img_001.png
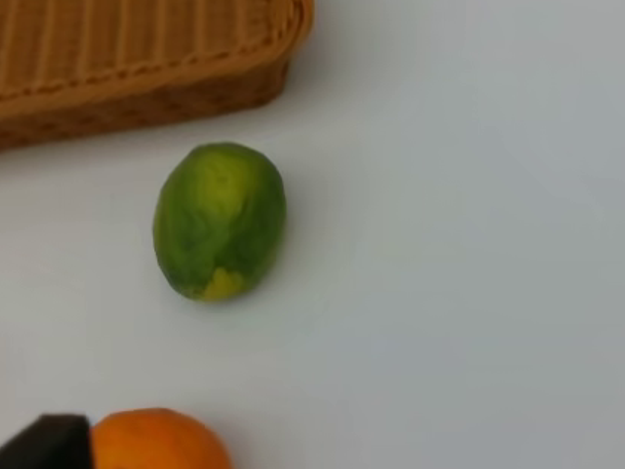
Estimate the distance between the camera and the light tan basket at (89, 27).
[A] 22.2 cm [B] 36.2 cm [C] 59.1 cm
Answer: C
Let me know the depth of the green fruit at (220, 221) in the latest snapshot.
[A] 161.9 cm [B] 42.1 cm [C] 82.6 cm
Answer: B
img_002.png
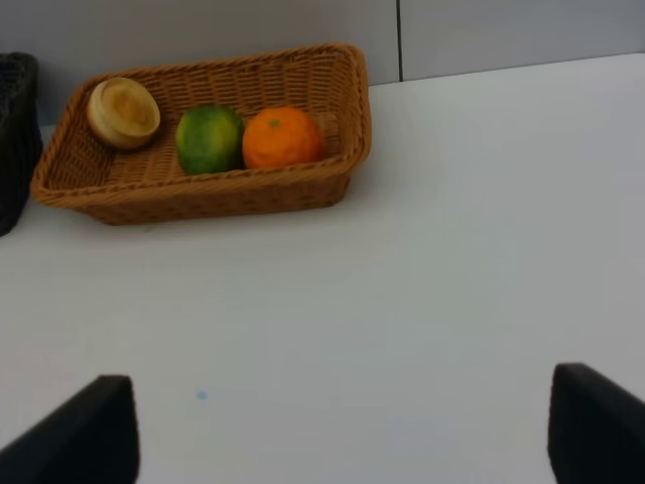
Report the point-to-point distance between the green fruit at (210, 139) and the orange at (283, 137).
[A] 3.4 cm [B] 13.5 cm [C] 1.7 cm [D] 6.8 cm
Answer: D
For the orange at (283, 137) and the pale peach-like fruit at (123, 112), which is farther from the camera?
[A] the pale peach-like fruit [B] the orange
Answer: A
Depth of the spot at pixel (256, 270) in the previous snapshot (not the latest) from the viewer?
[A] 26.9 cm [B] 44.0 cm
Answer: B
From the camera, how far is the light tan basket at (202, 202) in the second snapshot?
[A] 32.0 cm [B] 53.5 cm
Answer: B
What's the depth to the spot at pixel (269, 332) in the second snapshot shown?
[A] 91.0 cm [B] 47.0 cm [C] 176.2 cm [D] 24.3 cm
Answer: B
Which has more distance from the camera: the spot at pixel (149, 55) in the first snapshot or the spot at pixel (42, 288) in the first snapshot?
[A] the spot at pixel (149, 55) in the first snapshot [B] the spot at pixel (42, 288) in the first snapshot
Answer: A
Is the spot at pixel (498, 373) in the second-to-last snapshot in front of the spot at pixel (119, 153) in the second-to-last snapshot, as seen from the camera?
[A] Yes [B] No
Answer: A
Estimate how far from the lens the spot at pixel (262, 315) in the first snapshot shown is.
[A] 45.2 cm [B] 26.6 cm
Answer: A
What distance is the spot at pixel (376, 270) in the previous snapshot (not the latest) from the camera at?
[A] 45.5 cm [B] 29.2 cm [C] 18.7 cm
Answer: A
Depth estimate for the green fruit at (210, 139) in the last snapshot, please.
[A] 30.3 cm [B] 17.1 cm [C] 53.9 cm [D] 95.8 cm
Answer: C
